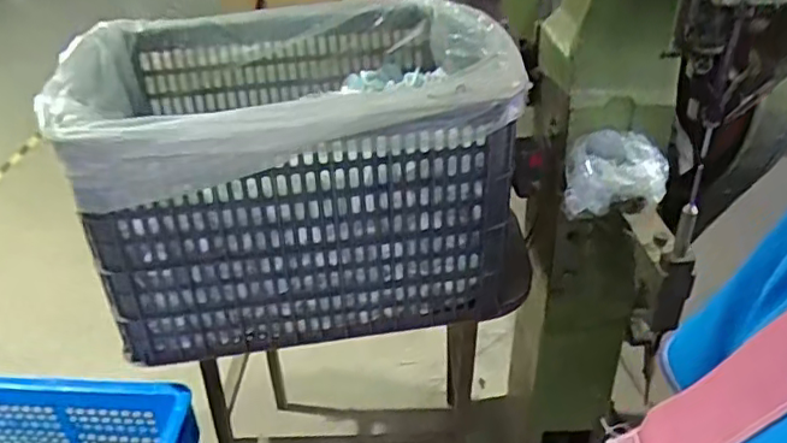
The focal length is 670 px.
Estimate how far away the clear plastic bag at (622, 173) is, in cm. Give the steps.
Edge pixels: (565, 173), (669, 173)
True size ≈ 14.7 cm
Apparent size = 669 - 565 = 104 px
Depth = focal length × true size / apparent size = 670 × 14.7 / 104 = 94.7 cm
